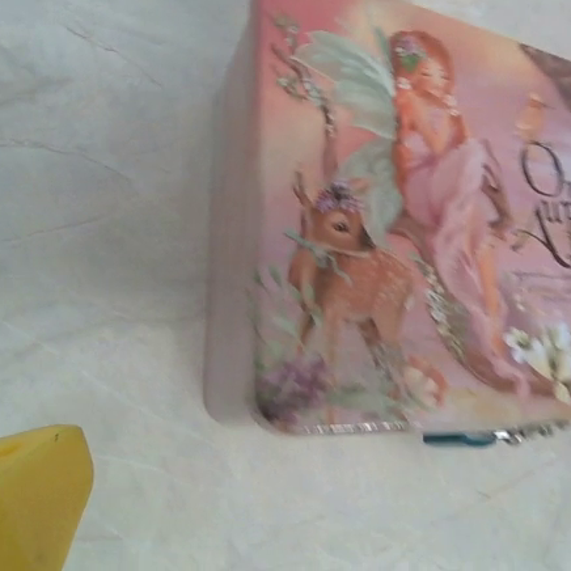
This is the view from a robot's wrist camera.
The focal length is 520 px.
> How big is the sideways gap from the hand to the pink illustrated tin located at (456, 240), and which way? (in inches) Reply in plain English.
Laterally, the pink illustrated tin located at (456, 240) lies away from the gripper tips by 1.7 inches to the right.
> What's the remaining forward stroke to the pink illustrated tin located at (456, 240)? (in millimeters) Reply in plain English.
The along-axis distance from the fingertips to the pink illustrated tin located at (456, 240) works out to 113 millimeters.
